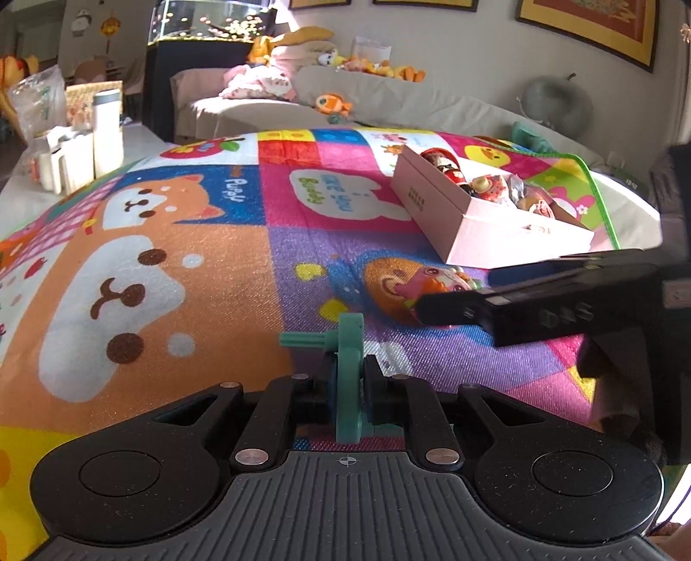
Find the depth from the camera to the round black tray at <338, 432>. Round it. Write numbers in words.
not in this picture
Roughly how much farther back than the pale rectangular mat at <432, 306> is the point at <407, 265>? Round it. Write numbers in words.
not in this picture
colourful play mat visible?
yes
